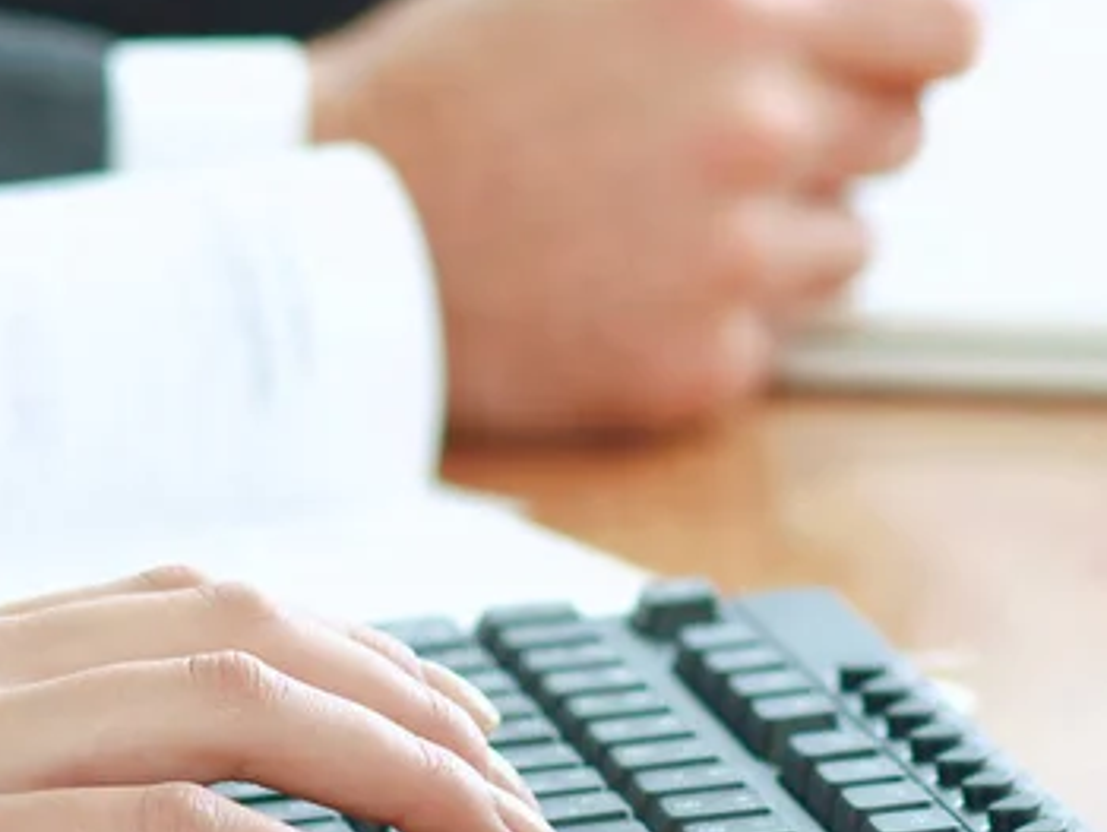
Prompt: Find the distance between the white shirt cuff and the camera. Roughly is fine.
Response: 85 cm

